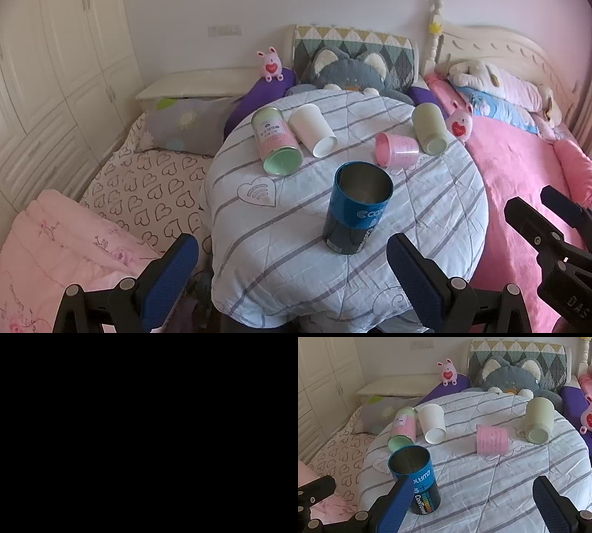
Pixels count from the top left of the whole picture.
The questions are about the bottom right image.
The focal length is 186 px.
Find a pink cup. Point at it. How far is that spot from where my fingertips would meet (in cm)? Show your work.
Where the fingertips would meet: pixel (474, 481), depth ≈ 12.9 cm
Pink cup: pixel (492, 440), depth ≈ 37.0 cm
Forward = object depth − fingertip depth = 37.0 − 12.9 = 24.1 cm
Right of the fingertips ≈ 3.9 cm
Down from the fingertips ≈ -1.6 cm
Straight-line distance = √(forward² + right² + down²) = √(24.1² + 3.9² + (-1.6)²) = 24.5 cm
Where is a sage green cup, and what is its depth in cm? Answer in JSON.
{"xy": [539, 421], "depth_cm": 39.0}
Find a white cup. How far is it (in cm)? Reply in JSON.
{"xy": [432, 424], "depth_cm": 42.5}
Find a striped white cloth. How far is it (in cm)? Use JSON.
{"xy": [500, 504], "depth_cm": 29.5}
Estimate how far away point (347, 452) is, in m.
1.08
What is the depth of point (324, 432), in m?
1.48
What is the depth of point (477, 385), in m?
1.17
